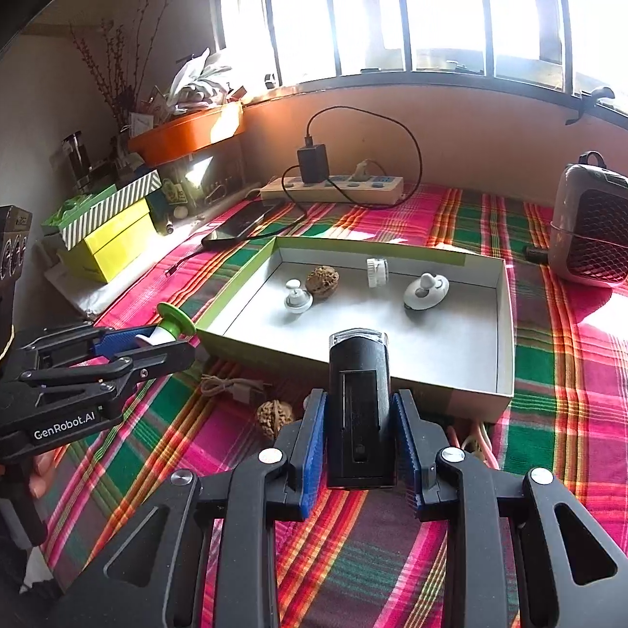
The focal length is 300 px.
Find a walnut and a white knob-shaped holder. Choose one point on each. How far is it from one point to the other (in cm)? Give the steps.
Walnut: pixel (323, 280), depth ≈ 26.5 cm
White knob-shaped holder: pixel (299, 299), depth ≈ 25.8 cm
Difference in the image plane ≈ 2.7 cm
Depth difference = 26.5 - 25.8 = 0.7 cm
Total distance = sqrt(difference in the image plane^2 + depth difference^2) = sqrt(2.7^2 + 0.7^2) = 2.8 cm
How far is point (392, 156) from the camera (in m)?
0.49
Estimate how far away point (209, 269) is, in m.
0.35
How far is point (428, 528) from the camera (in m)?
0.14
